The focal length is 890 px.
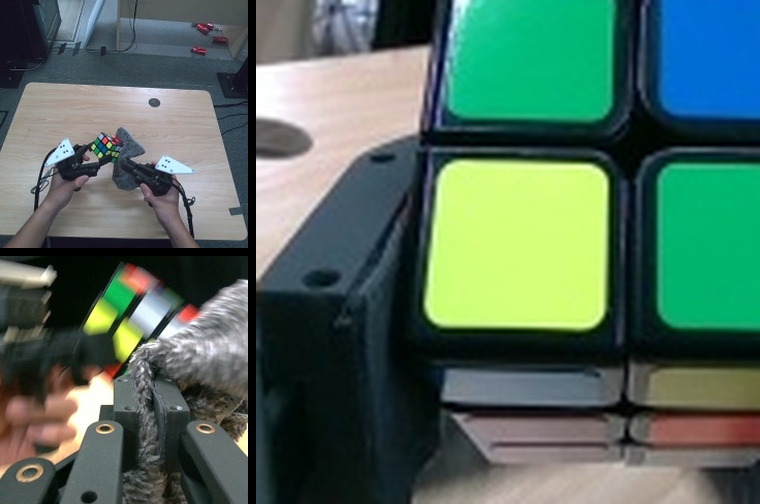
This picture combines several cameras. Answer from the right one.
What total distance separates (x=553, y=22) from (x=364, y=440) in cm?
4.3

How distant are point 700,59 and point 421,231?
0.032 meters

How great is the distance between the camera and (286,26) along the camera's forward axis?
189.4 cm

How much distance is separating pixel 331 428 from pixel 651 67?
0.146ft

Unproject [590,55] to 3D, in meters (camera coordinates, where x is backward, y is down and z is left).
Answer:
(-0.087, -0.020, -0.008)

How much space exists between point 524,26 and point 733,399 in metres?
0.042

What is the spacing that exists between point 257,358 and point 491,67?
0.035m

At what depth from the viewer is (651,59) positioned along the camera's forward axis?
0.087 meters

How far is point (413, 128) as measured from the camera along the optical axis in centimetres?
50.6

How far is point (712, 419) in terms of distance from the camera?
93 millimetres

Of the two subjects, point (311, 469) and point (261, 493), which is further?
point (311, 469)

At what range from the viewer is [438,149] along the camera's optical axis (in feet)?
0.283

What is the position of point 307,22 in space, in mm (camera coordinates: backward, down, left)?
(-1906, -486, 415)

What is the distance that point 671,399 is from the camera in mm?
87

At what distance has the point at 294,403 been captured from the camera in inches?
3.03

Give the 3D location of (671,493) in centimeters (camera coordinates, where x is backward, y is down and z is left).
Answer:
(-29.1, 7.8, -5.4)

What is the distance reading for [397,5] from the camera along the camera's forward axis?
153.0cm

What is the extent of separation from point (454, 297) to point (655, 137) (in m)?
0.025

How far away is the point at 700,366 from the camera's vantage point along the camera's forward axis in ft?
0.258
